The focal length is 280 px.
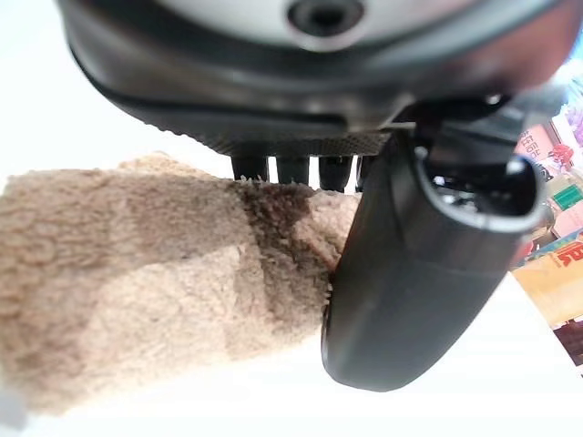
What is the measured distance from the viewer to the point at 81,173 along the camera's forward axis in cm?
9.0

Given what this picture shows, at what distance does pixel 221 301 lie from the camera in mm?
93

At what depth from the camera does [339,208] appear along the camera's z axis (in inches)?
4.47

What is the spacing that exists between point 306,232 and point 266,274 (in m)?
0.022

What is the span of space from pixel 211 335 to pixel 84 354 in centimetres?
3.1

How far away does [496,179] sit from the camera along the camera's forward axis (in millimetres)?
65

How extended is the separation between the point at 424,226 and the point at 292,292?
53 mm

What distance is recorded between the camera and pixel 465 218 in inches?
2.50

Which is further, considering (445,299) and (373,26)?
(445,299)

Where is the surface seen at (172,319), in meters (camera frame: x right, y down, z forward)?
(-0.039, 0.026, 0.080)

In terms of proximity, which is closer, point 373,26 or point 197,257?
point 373,26

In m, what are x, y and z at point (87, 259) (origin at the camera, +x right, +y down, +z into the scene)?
(-0.063, 0.009, 0.080)

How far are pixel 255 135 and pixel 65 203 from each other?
64 millimetres

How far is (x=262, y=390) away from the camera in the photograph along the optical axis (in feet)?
0.372

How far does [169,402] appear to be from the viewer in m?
0.095

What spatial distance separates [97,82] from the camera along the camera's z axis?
0.193 ft

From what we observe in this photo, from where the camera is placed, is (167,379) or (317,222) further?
(317,222)
